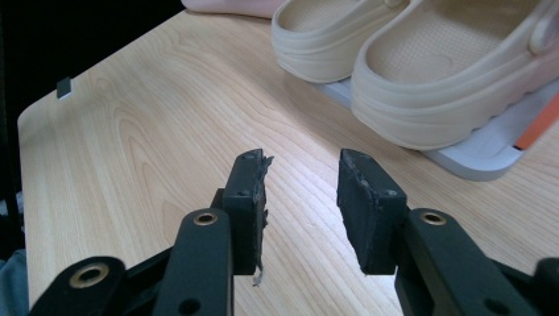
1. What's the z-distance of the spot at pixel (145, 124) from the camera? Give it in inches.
12.5 inches
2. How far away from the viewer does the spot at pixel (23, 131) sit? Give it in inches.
15.0 inches
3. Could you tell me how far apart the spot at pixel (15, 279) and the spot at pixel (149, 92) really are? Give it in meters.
0.223 meters
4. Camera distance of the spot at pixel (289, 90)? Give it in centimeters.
28.6 centimeters
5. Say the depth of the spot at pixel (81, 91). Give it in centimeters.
40.0 centimeters
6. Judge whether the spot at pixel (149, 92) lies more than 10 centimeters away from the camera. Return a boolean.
true
